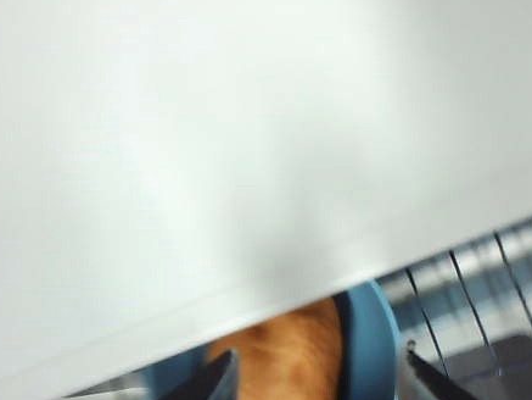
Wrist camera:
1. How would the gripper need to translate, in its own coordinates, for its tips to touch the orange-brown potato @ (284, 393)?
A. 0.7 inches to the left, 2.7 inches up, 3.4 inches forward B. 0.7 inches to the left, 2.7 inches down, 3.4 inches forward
B.
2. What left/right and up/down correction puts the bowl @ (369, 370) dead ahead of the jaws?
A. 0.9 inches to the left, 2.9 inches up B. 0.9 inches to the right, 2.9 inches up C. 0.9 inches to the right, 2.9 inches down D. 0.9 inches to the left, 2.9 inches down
C.
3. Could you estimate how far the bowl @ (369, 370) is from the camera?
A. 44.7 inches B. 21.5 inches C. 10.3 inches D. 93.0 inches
C.
